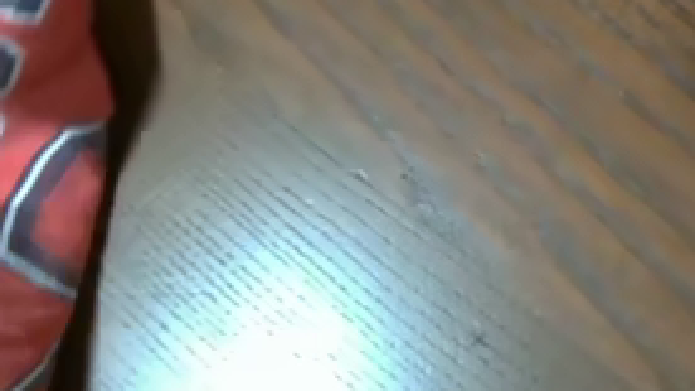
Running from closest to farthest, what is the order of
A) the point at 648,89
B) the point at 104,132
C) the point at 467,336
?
the point at 648,89, the point at 467,336, the point at 104,132

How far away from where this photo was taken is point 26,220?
250mm

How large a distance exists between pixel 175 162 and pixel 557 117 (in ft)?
0.40

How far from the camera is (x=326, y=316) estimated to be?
0.25 m

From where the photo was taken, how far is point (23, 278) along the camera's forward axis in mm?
254

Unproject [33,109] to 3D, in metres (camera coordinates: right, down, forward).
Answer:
(-0.092, -0.025, 0.243)

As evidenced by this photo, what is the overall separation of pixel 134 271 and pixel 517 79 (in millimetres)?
138

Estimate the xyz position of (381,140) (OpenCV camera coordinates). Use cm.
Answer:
(1.0, -1.6, 24.1)

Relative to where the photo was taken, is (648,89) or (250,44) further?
(250,44)

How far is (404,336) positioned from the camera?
245mm

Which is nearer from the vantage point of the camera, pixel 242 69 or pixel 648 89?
pixel 648 89

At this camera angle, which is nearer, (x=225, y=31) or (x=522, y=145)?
(x=522, y=145)

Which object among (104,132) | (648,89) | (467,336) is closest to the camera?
(648,89)

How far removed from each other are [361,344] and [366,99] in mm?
74

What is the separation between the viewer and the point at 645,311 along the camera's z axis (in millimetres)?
222

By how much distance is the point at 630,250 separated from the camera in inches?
8.74

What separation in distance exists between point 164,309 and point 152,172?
45mm

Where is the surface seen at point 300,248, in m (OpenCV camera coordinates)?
(-0.014, 0.016, 0.253)

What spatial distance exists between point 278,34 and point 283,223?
0.189 feet

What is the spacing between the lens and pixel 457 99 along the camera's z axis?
9.18 inches

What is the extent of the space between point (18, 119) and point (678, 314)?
0.638ft

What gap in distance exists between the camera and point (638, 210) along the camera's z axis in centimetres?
22.0

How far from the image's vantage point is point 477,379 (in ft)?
0.78
